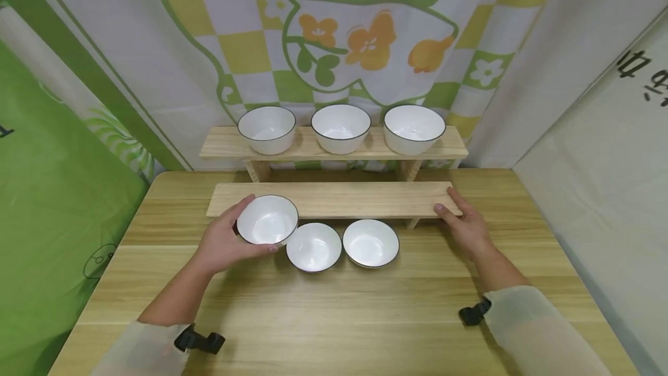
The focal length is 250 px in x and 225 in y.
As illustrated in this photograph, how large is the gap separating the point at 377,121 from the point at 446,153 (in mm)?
161

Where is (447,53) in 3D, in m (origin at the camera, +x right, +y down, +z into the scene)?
(0.191, -0.242, 0.409)

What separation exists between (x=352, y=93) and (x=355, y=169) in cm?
25.8

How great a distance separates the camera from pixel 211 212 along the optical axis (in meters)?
0.55

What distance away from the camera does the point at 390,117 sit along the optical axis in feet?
1.70

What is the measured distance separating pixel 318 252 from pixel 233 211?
211 millimetres

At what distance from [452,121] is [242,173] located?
0.56 metres

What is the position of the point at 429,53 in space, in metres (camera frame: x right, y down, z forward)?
(0.161, -0.242, 0.409)

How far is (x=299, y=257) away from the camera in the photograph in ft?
1.76

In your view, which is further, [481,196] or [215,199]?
[481,196]

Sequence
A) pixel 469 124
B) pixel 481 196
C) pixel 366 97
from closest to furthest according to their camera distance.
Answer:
pixel 366 97
pixel 469 124
pixel 481 196

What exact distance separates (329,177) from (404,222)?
0.24 meters

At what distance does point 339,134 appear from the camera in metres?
0.52

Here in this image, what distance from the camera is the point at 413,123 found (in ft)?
1.67

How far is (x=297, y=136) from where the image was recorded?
0.55m

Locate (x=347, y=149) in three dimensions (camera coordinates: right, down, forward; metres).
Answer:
(0.035, -0.086, 0.507)

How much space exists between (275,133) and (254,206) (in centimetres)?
17.3

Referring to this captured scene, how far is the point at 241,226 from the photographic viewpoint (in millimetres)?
491

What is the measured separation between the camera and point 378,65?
44.5 centimetres

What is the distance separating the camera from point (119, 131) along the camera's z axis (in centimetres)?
60.5

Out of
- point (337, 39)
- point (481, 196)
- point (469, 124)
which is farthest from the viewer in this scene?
point (481, 196)

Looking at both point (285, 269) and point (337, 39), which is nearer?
point (337, 39)

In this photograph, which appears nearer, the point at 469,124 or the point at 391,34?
the point at 391,34
